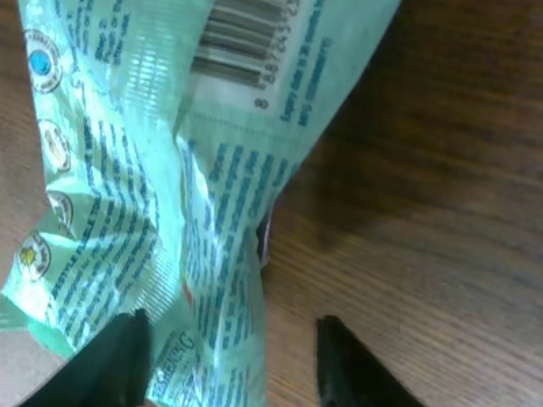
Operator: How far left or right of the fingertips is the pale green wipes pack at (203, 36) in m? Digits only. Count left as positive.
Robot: +0.003
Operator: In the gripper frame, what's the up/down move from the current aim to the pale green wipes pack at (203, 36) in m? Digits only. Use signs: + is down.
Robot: -0.063
